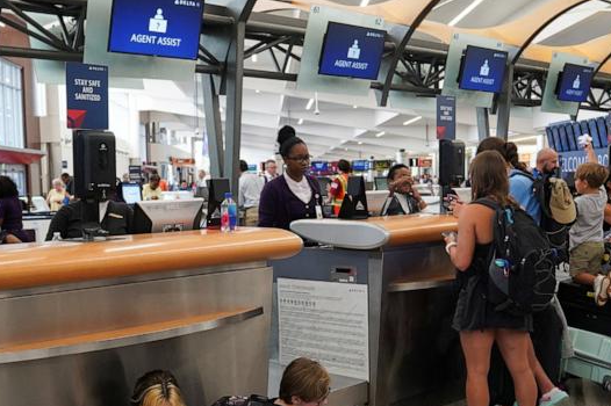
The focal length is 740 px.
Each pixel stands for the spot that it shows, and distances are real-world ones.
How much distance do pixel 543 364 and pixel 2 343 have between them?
332cm

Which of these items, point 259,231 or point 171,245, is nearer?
point 171,245

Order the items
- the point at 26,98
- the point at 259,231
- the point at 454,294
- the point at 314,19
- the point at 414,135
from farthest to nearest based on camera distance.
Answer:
1. the point at 414,135
2. the point at 26,98
3. the point at 314,19
4. the point at 454,294
5. the point at 259,231

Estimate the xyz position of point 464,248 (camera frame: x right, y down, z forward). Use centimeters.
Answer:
(79, 23, 375)

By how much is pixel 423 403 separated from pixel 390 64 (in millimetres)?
7243

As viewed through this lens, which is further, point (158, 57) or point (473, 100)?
point (473, 100)

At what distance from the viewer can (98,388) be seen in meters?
2.96

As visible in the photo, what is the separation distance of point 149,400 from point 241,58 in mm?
6453

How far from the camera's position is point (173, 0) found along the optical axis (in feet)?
25.6

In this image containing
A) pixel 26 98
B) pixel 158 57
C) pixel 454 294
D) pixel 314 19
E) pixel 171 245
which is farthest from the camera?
pixel 26 98

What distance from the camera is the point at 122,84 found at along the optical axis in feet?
26.1

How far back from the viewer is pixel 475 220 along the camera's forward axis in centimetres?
374

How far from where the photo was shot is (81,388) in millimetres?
2904

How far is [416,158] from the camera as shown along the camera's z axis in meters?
22.3

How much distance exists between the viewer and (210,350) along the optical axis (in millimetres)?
3419

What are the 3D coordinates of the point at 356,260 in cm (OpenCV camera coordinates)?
(29, 34, 430)

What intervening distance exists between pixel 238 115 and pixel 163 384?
640 centimetres

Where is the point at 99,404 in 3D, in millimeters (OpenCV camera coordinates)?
(-855, 835, 2961)

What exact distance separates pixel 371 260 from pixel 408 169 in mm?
3135

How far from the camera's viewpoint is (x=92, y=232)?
147 inches

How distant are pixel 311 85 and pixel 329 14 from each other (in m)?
0.89

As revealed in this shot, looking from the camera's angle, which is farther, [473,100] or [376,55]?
[473,100]

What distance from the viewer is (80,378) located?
114 inches
